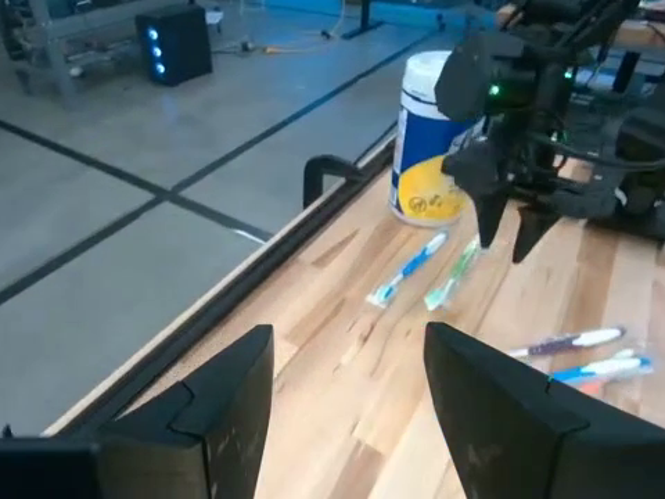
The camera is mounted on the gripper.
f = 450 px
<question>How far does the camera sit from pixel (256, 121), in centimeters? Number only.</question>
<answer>296.2</answer>
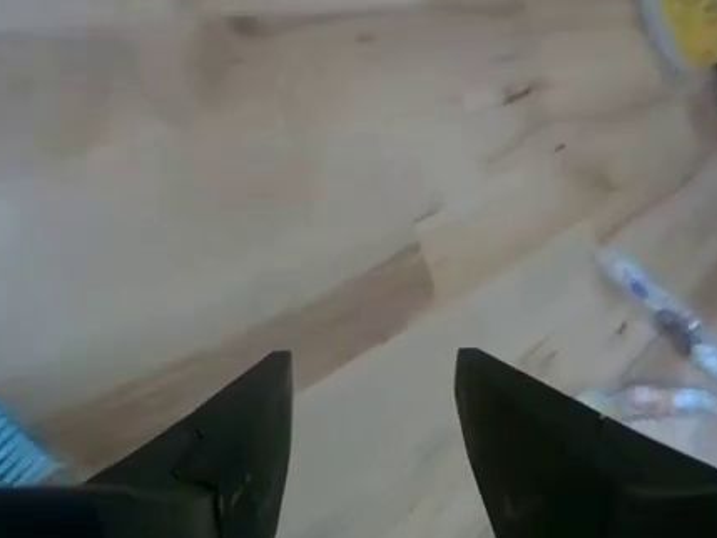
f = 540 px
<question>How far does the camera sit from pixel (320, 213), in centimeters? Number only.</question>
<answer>20.3</answer>
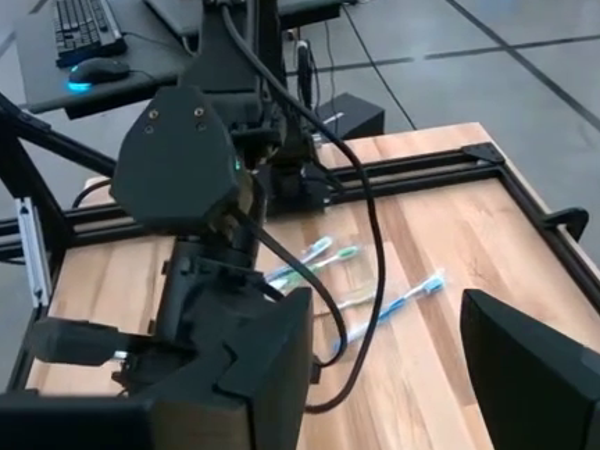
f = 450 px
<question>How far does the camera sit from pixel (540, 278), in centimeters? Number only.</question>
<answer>60.2</answer>
